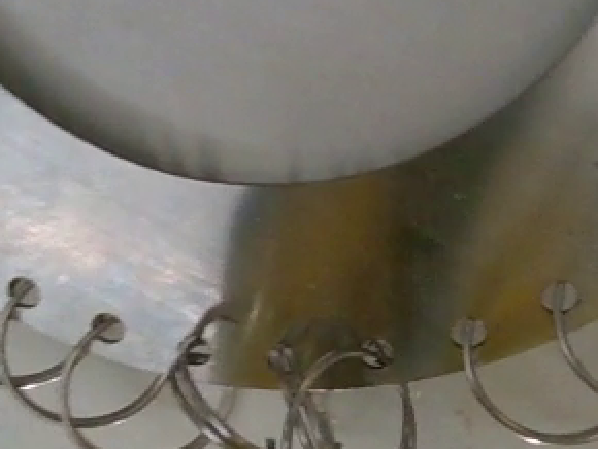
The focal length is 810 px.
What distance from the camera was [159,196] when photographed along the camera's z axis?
0.101 m

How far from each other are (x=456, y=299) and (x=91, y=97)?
50 mm

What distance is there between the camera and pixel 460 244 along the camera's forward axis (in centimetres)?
9.1

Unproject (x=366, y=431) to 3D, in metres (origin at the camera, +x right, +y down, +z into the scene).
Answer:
(0.009, 0.029, 0.110)

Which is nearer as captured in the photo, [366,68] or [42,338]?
[366,68]

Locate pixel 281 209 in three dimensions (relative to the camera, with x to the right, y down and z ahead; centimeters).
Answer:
(-0.2, -0.2, 9.5)

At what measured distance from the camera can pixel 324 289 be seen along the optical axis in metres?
0.097

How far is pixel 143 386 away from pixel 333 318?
0.033 meters

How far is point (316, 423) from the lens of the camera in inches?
4.14

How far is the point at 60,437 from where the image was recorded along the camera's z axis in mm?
122

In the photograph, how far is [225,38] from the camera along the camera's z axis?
93 millimetres

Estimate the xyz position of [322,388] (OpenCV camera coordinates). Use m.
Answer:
(0.003, 0.021, 0.101)

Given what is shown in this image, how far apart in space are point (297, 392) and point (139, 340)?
23 mm

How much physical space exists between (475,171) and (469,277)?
0.041 feet

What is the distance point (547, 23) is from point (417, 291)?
3.3 centimetres

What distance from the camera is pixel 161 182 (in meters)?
0.099

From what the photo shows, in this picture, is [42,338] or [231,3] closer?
[231,3]

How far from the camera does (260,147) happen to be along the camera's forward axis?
97mm

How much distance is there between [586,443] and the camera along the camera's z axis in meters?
0.104

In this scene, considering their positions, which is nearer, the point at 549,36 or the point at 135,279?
the point at 549,36
